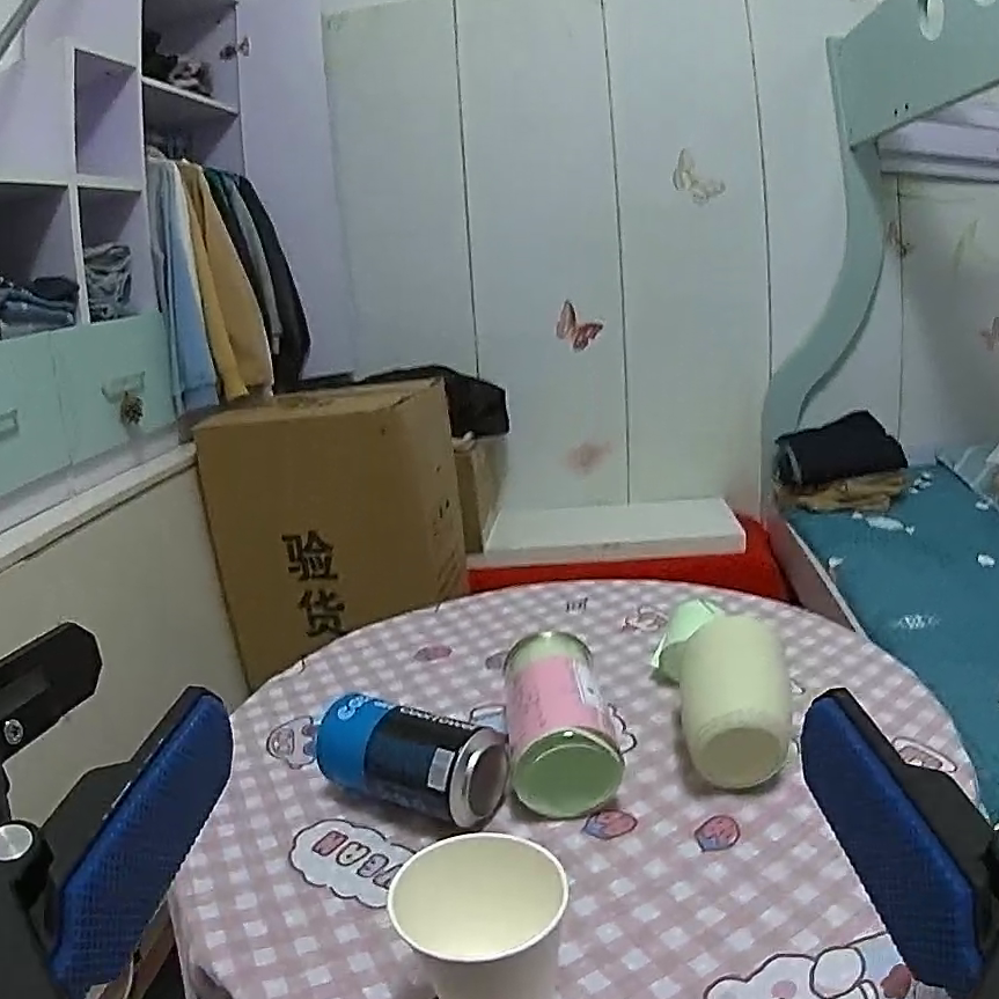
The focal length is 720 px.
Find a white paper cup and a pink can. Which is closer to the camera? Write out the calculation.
White paper cup: at (476, 905), depth: about 28.6 cm
Pink can: at (566, 758), depth: about 40.1 cm
Depths: 28.6 < 40.1
Closer to the camera: white paper cup
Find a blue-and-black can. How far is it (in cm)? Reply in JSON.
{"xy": [411, 758], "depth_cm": 40.4}
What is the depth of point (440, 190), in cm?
177.7
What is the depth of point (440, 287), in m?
1.856
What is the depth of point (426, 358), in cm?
191.6
